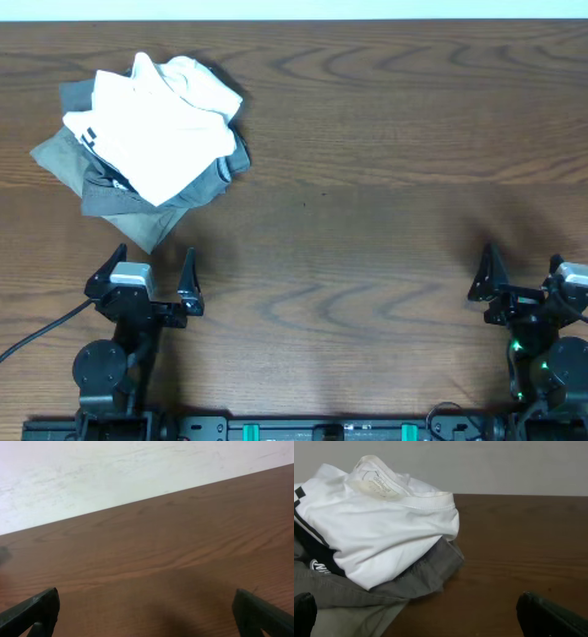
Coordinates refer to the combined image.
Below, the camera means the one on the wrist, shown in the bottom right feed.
Under 400 millimeters from my fingertips to the grey garments seen at <338, 600>? True or false?
true
Under 80 millimeters from my fingertips to the white garment seen at <384, 527>? True or false?
false
Under 320 millimeters from my fingertips to the small white logo seen at <318, 566>? True or false?
true
